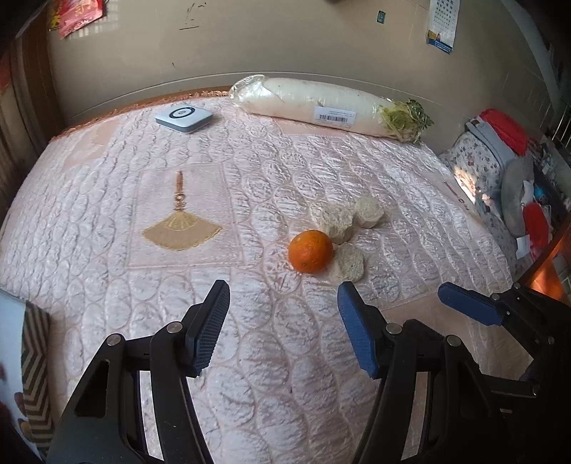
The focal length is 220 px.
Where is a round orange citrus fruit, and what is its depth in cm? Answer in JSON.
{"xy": [310, 252], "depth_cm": 15.4}
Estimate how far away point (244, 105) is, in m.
0.291
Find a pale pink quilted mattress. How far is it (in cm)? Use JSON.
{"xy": [284, 392], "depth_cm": 12.0}
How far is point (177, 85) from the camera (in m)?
0.469
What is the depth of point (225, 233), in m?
0.187
